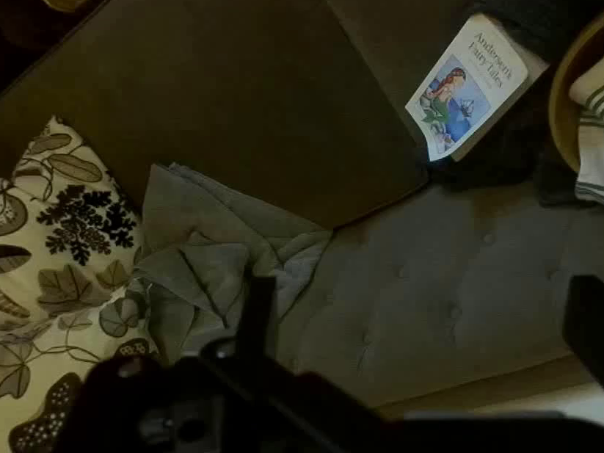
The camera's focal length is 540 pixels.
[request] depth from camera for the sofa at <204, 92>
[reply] 951 mm
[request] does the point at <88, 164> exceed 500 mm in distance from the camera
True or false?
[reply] true
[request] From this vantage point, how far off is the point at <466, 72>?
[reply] 768 mm
